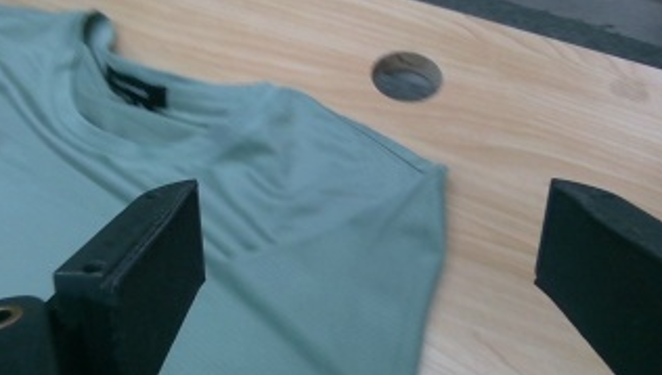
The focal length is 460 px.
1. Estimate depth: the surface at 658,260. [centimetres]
6.8 cm
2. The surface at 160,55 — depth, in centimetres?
32.5 cm
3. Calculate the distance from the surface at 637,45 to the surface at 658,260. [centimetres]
140.6 cm
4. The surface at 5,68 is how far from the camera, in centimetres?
31.1 cm
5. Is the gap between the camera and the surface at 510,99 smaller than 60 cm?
yes
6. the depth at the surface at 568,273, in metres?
0.089 m
